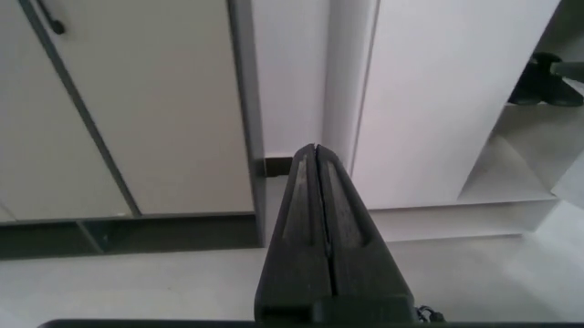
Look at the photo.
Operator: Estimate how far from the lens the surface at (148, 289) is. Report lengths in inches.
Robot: 23.4 inches
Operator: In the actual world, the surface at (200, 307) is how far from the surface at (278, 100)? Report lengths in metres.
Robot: 0.473 metres
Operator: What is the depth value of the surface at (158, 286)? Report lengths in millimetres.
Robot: 599 millimetres
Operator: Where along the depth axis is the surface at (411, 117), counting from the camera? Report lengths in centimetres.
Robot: 45.7 centimetres
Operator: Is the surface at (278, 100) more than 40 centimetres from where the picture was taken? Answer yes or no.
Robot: Yes
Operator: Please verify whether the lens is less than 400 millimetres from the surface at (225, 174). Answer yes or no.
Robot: No
